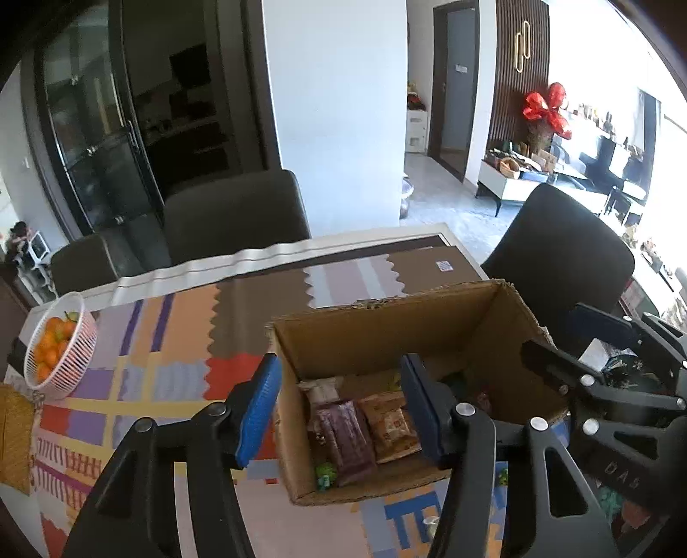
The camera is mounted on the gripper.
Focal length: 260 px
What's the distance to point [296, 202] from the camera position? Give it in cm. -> 60.2 centimetres.
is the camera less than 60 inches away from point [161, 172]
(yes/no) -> No.
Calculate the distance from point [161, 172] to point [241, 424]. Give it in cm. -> 368.4 centimetres.
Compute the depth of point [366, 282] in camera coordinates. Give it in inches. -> 17.9 inches.
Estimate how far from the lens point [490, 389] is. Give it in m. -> 0.276 metres.
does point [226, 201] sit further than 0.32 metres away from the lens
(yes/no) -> Yes.
